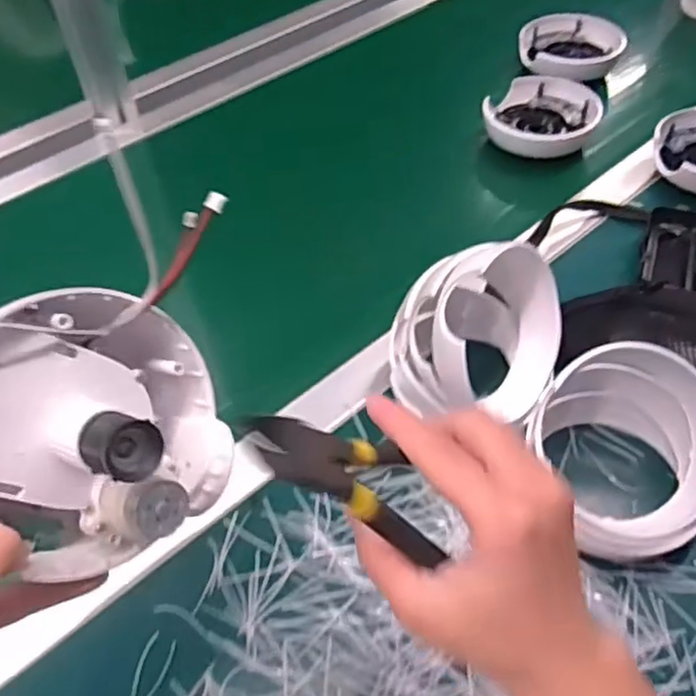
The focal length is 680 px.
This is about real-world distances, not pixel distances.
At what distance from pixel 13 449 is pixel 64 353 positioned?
4.2 centimetres

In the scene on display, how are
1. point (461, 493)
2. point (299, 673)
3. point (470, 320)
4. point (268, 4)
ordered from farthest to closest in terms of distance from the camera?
point (268, 4)
point (470, 320)
point (299, 673)
point (461, 493)

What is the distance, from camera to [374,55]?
1056mm

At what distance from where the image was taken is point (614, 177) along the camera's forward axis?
693 mm

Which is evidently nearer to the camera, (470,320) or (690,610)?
(690,610)

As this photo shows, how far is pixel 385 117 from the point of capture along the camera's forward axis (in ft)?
3.60

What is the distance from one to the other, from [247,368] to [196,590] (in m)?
0.72

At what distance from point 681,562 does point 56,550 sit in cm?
37.0

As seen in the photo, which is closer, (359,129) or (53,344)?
(53,344)

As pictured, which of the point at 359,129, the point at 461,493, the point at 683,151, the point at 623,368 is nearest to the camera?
the point at 461,493

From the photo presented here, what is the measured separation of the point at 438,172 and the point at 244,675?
900 millimetres

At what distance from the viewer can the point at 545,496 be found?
24.7 cm

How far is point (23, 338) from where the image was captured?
26.2cm

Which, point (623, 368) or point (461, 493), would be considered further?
point (623, 368)

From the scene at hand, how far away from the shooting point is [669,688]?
381 mm

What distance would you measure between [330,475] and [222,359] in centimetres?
91.4

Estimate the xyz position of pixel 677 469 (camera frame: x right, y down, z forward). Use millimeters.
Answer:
(225, 83, 462)

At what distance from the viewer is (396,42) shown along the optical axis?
1048 mm

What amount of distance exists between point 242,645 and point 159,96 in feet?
2.15

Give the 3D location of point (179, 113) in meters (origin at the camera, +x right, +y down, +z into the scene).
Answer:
(-0.209, -0.291, 0.838)

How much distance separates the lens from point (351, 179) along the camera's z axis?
3.702 ft

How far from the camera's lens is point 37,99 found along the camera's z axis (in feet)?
5.46

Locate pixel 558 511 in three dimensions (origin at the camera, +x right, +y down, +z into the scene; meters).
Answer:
(0.078, 0.061, 0.250)
